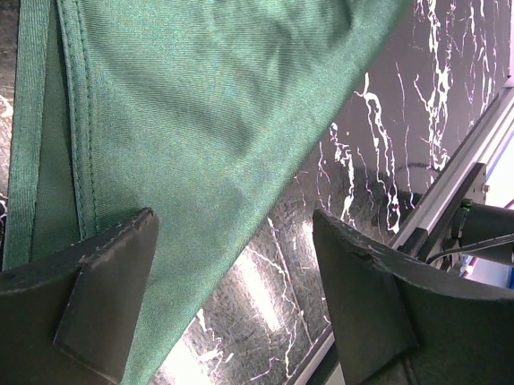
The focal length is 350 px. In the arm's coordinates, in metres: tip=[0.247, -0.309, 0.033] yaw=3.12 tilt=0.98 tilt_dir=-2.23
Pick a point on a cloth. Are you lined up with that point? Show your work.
Cloth: pixel (183, 81)
Spot straight below the gripper: (198, 208)
Error right in the image ≈ -0.007 m
Error up in the image ≈ 0.059 m
Image right, in the arm's axes = (cos(yaw), sin(yaw)) = (cos(3.12), sin(3.12)) = (-1.000, 0.022)
Image up, in the arm's axes = (-sin(yaw), cos(yaw)) = (-0.022, -1.000)
Move = error right * image right + error up * image up = -0.007 * (-1.000, 0.022) + 0.059 * (-0.022, -1.000) = (0.006, -0.059) m
New position = tip + move = (0.247, -0.309) + (0.006, -0.059) = (0.253, -0.368) m
Distance to move = sqrt(0.006^2 + (-0.059)^2) = 0.059 m
Lined up (within 0.02 m)? 0.059 >= 0.02, so no
